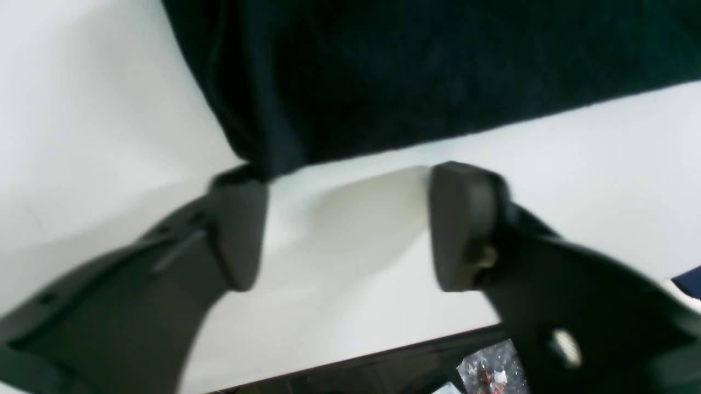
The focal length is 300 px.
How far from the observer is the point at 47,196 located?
0.13m

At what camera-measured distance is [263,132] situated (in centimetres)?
9.8

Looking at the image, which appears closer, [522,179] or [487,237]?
[487,237]

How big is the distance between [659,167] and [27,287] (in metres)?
0.29

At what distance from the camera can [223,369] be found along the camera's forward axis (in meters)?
0.15

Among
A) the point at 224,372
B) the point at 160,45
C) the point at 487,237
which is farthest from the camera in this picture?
the point at 224,372

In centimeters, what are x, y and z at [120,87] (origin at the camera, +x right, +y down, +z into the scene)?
(-9.1, -4.4, 11.4)

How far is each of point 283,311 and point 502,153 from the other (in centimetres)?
11.7

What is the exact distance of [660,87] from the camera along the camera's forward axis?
0.10 m

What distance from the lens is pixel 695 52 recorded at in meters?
0.10

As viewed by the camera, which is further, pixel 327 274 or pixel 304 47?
pixel 327 274

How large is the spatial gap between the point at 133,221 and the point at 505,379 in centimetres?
56.8

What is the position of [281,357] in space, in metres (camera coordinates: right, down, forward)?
(-0.037, 0.078, 0.147)

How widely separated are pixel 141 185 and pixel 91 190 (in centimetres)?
2.4

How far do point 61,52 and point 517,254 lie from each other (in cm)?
17.2

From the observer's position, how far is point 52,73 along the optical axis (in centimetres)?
11.4

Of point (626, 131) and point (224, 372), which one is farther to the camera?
point (224, 372)

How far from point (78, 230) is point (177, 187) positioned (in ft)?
0.18

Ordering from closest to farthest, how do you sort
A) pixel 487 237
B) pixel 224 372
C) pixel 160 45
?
pixel 487 237 < pixel 160 45 < pixel 224 372

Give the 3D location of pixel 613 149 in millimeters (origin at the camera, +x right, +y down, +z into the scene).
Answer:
(97, -19, 111)

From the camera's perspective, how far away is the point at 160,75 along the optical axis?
112 mm

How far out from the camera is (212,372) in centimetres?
15.3

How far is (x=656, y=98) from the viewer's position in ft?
0.35
